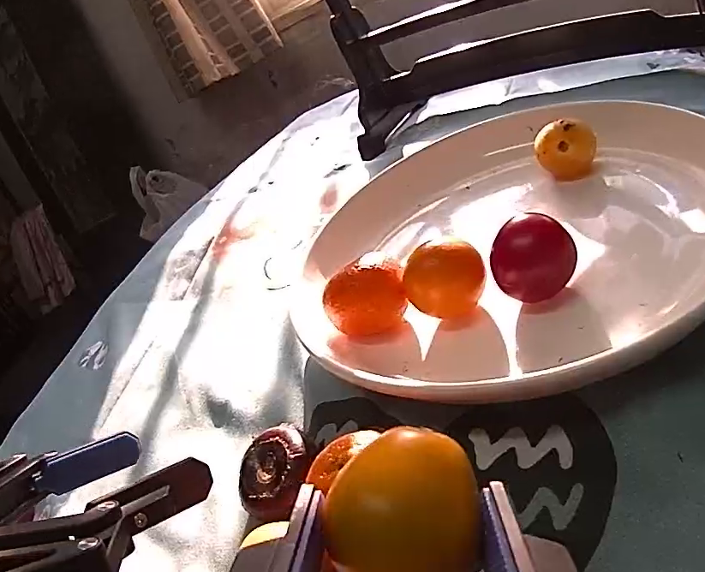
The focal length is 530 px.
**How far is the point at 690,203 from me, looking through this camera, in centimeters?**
I'd say 23.1cm.

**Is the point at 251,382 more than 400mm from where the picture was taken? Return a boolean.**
false

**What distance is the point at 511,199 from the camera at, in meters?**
Looks like 0.316m.

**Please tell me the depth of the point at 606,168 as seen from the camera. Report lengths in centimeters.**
Approximately 29.2cm.

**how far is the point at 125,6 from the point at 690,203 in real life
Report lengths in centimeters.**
Best guess: 161.3cm.

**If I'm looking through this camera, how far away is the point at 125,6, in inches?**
Around 52.2in.

